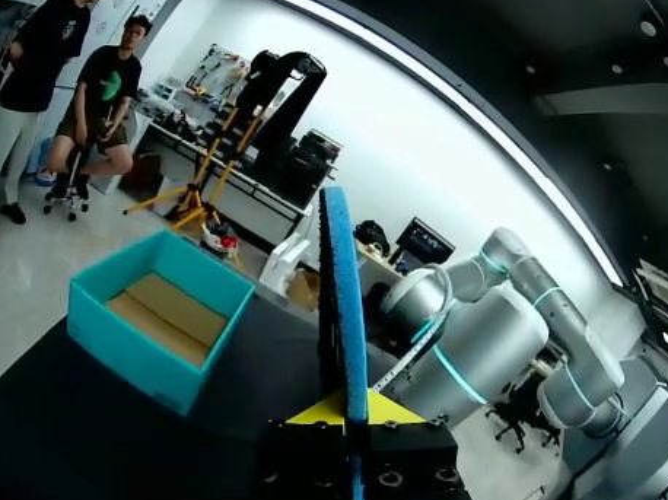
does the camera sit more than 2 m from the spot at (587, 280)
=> Yes
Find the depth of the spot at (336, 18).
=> I'd estimate 2.30 m.
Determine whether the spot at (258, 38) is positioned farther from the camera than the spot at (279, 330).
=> Yes
